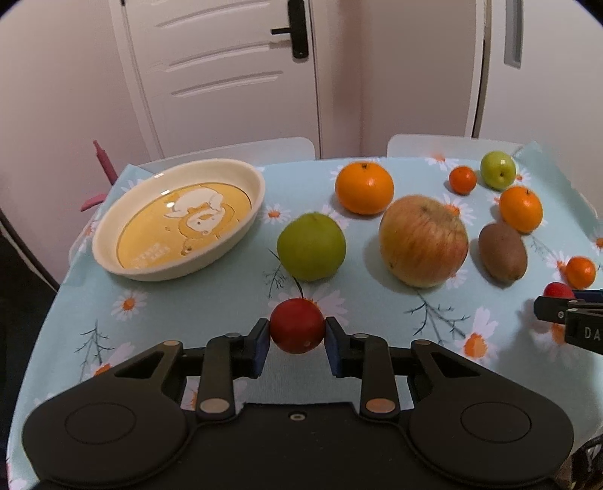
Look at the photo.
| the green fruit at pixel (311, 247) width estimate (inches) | 2.0 |
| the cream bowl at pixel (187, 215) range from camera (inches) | 12.0 |
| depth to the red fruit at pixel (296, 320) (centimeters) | 13.5 |
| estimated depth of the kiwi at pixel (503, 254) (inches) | 7.6 |
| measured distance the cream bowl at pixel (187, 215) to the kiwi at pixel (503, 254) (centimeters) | 32.6 |
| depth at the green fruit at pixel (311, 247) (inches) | 7.9 |
